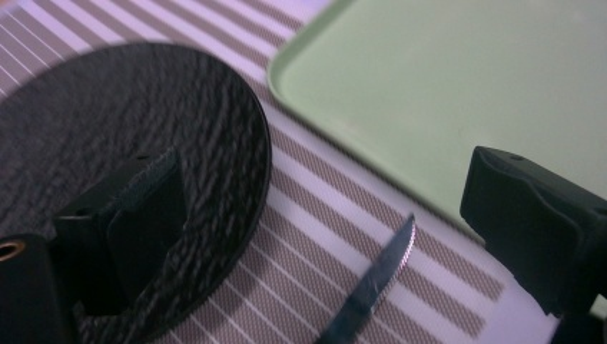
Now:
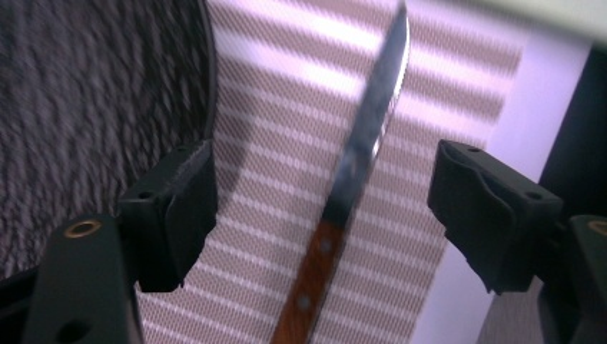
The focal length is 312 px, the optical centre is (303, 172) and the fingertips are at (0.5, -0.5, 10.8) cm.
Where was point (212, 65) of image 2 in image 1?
[258, 212]
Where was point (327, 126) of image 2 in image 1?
[330, 289]
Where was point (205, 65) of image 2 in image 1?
[253, 210]
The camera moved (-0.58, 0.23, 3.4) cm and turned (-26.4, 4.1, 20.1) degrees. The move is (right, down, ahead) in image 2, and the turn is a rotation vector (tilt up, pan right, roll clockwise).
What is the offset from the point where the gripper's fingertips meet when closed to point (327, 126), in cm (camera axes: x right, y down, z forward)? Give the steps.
Same point in image 1: (330, 289)
Lens distortion: small
Without the rotation = (330, 289) rotated by (26.4, -4.1, -20.1) degrees = (319, 131)
Shift in x = 319 - 327 = -8 px, too small to triangulate
Depth ≈ 14.8 cm
Right of the camera = (x - centre x) × depth / focal length = (327 - 303) × 14.8 / 312 = 1.1 cm
Down from the camera = (y - centre y) × depth / focal length = (126 - 172) × 14.8 / 312 = -2.2 cm
Offset = (right, down, depth) - fingertips = (1.1, -2.2, 14.8) - (0.5, -0.5, 10.8) = (0.6, -1.7, 4.0) cm
Would the fingertips close on that exact spot? no
